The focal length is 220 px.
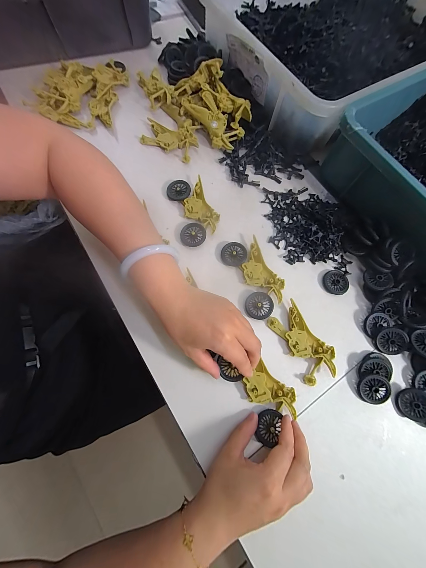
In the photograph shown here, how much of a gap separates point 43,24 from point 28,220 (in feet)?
1.082

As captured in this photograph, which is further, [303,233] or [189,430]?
[303,233]

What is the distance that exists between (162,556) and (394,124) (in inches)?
27.15

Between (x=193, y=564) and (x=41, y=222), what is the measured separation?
529 millimetres

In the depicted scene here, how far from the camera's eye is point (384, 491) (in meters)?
0.246

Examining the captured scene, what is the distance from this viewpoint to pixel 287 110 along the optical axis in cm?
35.0

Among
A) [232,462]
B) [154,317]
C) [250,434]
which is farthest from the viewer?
[154,317]

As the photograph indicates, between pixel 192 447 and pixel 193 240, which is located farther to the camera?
pixel 193 240

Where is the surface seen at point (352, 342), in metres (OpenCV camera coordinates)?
(0.195, 0.081, 0.302)

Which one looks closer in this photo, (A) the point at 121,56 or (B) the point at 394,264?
(B) the point at 394,264

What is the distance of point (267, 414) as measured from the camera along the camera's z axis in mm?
259

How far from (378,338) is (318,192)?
250 millimetres

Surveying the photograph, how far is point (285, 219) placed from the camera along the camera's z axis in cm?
35.1

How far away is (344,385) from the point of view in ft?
0.924

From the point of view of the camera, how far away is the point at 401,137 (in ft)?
1.292

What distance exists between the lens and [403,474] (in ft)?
0.829

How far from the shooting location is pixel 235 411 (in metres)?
0.264

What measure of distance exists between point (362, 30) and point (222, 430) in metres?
0.728

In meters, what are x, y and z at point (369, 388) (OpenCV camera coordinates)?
(0.199, 0.133, 0.274)

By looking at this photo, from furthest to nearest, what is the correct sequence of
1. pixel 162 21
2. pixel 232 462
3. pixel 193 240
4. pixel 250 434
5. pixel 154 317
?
pixel 162 21, pixel 193 240, pixel 154 317, pixel 250 434, pixel 232 462

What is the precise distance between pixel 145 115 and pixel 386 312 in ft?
1.692

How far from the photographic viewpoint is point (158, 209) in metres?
0.345

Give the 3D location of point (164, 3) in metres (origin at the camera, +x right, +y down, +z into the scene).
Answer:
(-0.120, -0.693, 0.532)
